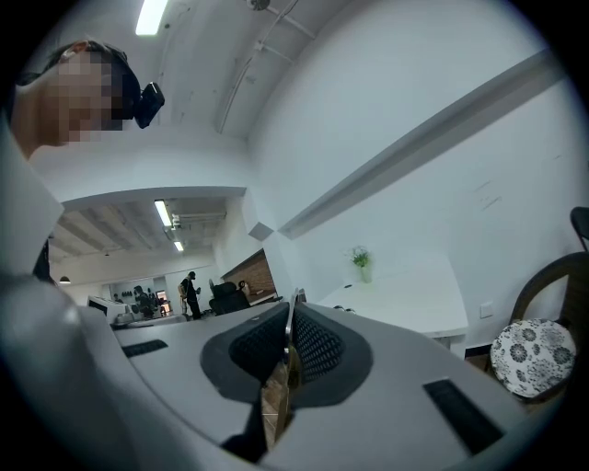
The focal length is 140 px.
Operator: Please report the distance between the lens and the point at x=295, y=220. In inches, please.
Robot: Maybe 57.0 in.
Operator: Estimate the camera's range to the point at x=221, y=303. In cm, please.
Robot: 148.8 cm, roughly.
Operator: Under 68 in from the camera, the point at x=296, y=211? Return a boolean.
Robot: True
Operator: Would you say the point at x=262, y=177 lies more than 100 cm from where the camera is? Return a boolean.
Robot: True
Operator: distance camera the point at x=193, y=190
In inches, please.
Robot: About 55.8 in from the camera.
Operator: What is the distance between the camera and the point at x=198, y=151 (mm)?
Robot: It's about 1464 mm away.
